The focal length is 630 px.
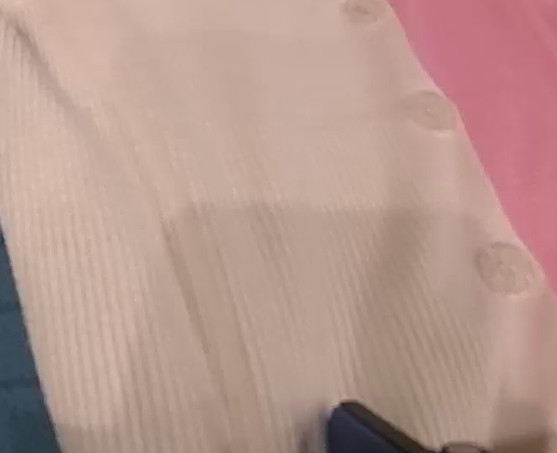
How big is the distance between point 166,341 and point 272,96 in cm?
10.1

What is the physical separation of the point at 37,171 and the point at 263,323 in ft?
0.262

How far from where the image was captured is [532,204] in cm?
22.2

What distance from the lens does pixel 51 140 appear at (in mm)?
184

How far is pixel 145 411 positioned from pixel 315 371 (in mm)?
44

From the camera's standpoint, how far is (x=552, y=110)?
259 millimetres

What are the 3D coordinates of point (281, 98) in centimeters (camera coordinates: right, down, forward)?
(0.2, -4.4, 21.8)

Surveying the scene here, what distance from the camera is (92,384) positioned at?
0.469 ft

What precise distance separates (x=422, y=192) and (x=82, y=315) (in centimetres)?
11.0

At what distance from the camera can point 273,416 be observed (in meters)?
0.149

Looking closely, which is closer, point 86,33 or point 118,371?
point 118,371

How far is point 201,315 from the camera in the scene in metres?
0.162

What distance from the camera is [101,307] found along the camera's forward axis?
0.506 feet

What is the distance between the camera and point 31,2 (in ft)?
0.739

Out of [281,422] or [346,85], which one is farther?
[346,85]

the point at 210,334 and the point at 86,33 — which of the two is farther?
the point at 86,33

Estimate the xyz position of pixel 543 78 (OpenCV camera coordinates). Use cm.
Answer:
(12.7, -6.9, 27.3)

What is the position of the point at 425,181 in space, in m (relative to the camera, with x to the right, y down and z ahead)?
(0.048, -0.014, 0.200)

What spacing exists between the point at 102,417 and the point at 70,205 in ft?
0.207

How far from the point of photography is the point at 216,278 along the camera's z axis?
169 mm
